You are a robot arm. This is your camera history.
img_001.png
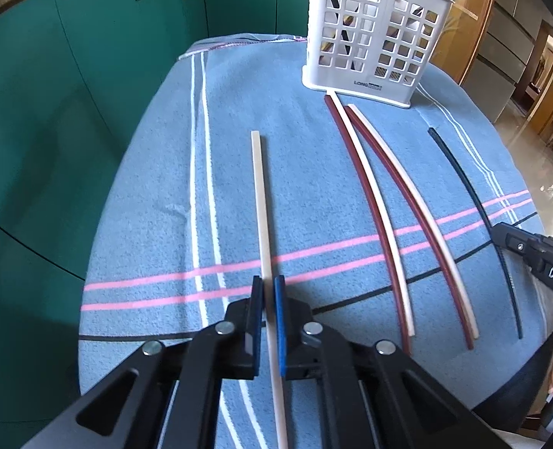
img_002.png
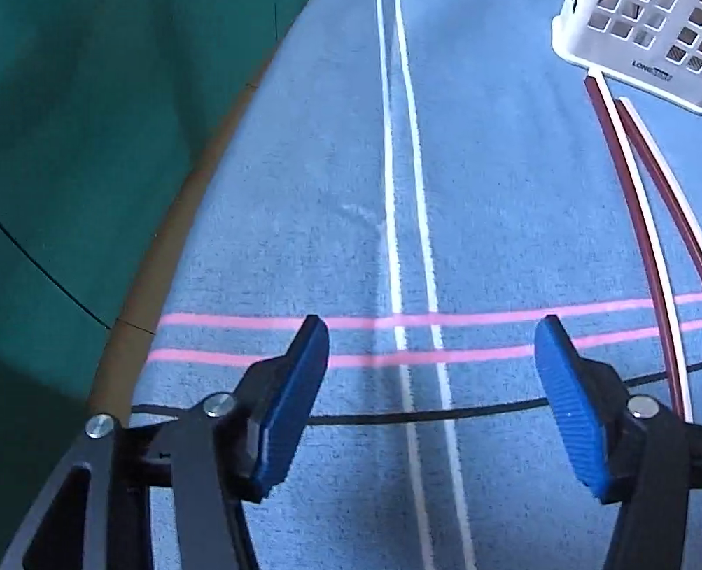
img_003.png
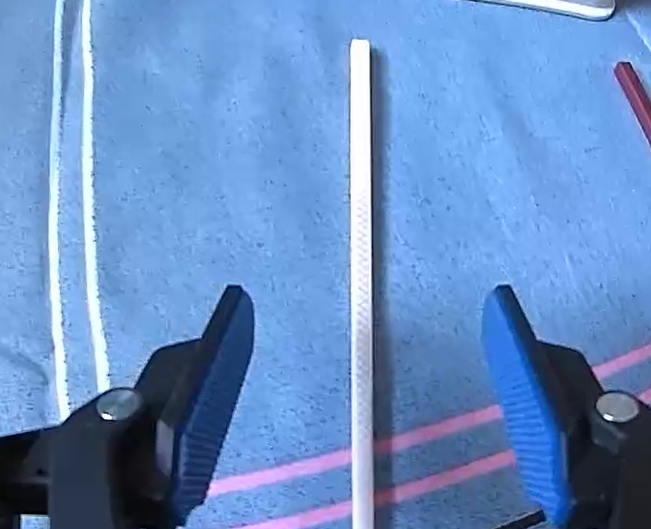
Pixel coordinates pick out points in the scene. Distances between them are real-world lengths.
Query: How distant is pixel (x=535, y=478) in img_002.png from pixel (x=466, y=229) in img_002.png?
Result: 104 mm
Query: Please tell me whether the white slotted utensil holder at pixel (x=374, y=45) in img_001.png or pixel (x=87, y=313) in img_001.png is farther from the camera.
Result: the white slotted utensil holder at pixel (x=374, y=45) in img_001.png
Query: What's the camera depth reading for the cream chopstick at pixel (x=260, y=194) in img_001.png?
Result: 157 mm
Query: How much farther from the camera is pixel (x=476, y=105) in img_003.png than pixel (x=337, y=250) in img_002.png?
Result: 31 mm
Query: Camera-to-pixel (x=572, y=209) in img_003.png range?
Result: 186 mm
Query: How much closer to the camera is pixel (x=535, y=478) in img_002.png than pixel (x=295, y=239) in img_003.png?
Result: 43 mm
